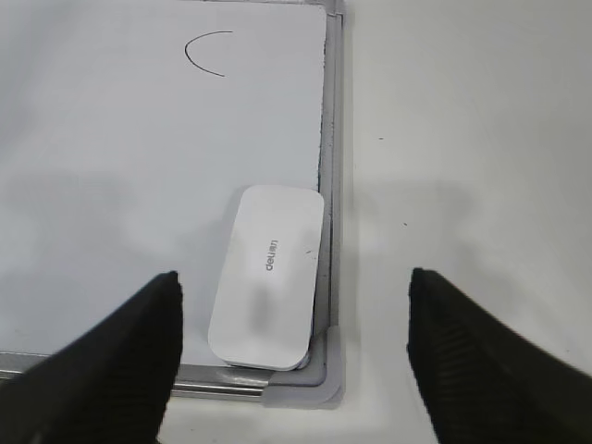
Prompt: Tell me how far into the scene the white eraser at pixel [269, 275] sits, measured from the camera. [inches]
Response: Looks like 12.1 in.

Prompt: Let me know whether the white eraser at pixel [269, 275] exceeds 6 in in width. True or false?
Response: False.

